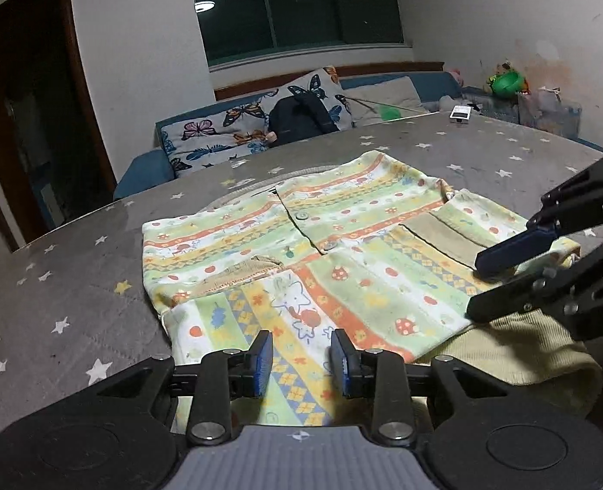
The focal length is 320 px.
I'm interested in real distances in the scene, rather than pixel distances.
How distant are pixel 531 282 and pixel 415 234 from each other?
0.394ft

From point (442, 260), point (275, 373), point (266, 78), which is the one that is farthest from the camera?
point (266, 78)

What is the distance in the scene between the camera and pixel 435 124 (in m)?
0.625

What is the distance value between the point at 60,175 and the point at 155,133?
1985mm

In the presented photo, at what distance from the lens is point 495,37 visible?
1.771 metres

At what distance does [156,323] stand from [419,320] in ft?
0.607

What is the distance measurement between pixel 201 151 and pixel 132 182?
540 mm

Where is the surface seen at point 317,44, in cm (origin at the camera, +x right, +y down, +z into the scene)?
(13.9, -182.0, 251.2)

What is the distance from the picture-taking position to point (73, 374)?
183mm

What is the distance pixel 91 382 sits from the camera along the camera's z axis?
0.576 ft

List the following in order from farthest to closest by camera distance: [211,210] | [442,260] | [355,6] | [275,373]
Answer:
[355,6]
[211,210]
[442,260]
[275,373]

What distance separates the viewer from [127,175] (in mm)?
1296

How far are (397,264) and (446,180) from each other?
0.202 metres

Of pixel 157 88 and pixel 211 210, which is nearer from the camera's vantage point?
pixel 211 210

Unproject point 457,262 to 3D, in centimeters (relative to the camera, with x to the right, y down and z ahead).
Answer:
(11.2, 1.2, 21.1)

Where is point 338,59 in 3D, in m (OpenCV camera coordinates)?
(0.314, -1.610, 2.444)

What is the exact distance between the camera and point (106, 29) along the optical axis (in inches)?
54.59

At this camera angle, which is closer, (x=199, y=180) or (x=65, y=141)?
(x=199, y=180)

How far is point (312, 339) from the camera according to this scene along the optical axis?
0.551 ft

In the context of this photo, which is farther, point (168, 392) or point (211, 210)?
point (211, 210)

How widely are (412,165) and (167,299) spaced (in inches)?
13.81

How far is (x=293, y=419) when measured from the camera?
0.131 metres

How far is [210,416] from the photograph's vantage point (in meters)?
0.063
